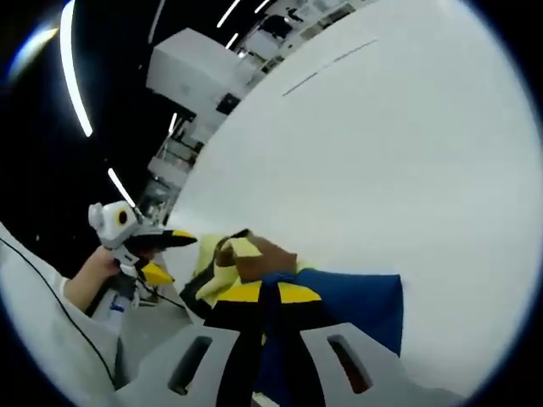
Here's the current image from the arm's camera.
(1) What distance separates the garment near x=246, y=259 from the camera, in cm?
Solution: 14.7 cm
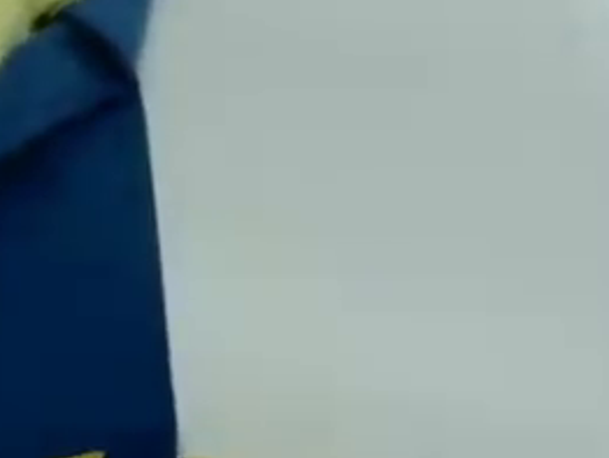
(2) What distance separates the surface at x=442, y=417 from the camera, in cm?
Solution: 12.7 cm
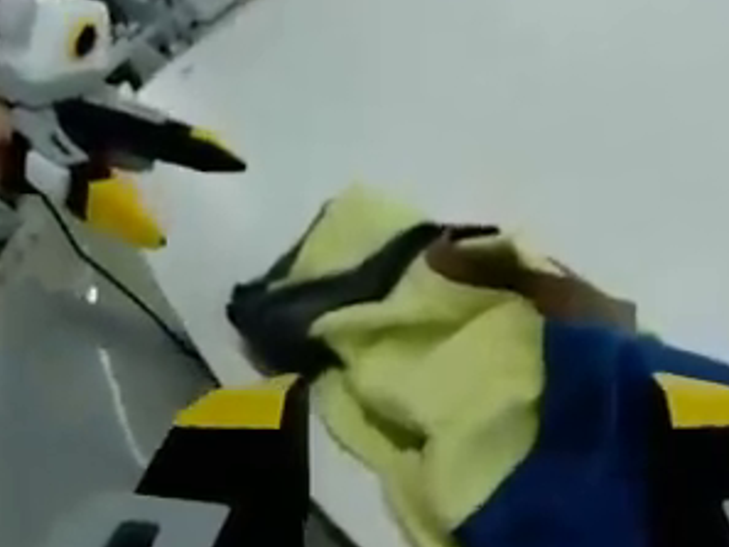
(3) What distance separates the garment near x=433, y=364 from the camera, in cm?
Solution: 24.8 cm
